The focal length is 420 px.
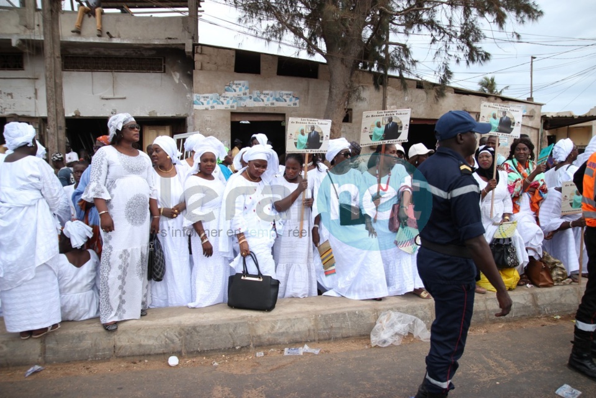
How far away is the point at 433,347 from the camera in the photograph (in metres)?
2.72

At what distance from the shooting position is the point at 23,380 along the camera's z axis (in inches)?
136

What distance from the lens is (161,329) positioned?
385cm

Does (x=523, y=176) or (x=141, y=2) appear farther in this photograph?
(x=141, y=2)

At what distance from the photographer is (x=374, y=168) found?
199 inches

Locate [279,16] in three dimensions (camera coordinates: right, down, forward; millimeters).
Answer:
(-498, -4956, 11539)

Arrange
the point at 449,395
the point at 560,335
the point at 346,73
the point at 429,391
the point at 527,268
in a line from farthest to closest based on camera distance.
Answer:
the point at 346,73
the point at 527,268
the point at 560,335
the point at 449,395
the point at 429,391

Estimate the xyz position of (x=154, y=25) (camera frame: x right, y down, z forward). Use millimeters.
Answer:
(-4475, -5384, 13211)

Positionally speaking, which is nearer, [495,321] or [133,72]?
[495,321]

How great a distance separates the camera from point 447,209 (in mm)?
2580

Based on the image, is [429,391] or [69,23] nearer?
[429,391]

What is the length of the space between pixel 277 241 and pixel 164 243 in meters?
1.26

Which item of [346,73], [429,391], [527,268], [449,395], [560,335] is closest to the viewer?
[429,391]

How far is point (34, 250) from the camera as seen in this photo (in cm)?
362

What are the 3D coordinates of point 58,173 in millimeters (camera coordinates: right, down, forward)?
(-4847, -508, 8570)

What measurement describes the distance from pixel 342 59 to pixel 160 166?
917cm

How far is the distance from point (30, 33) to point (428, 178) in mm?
14424

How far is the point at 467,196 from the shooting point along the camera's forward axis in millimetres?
2457

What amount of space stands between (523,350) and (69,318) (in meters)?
4.26

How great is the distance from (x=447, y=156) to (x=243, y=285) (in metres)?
2.39

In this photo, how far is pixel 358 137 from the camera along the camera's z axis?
14.9m

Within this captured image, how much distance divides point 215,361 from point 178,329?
1.46ft

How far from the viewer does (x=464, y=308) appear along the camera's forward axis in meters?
2.65
